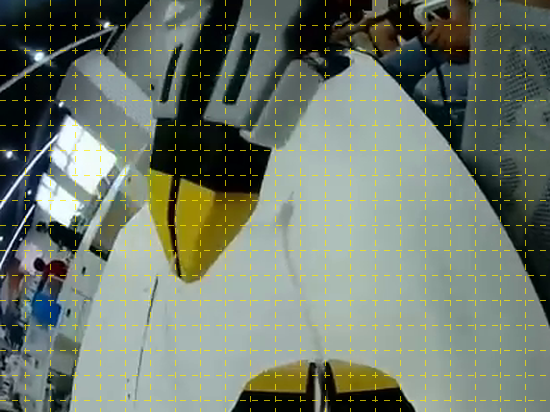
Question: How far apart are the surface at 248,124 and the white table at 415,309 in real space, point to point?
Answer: 0.199 m

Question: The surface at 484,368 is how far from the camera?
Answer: 0.133 m

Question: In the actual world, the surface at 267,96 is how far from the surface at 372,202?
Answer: 0.246 m

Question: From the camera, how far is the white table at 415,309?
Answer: 0.200 m

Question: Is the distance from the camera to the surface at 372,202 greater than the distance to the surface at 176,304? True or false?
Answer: false

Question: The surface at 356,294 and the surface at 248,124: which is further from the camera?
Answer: the surface at 356,294

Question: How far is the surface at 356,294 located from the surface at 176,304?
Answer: 0.344 m

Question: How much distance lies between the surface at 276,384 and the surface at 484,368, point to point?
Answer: 0.162 m

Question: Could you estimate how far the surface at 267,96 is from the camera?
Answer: 0.086 m

